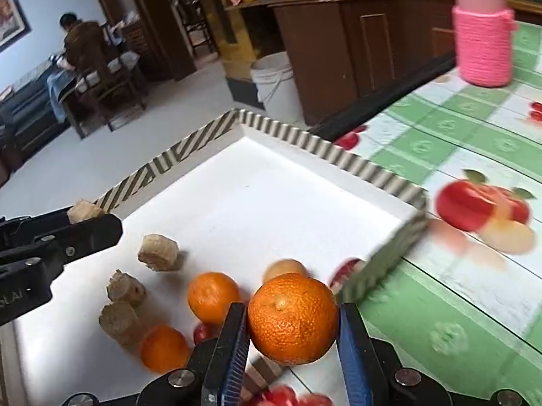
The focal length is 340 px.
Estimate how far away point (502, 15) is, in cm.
28.1
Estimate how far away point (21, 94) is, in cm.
324.1
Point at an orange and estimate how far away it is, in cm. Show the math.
Location: (291, 314)
Edges: (247, 319), (338, 319)
Size in pixels = 338 - 247 = 91 px
Physical size ≈ 3.0 cm
Depth = focal length * physical size / size in pixels = 340 * 3.0 / 91 = 11.2 cm
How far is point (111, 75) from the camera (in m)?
2.581
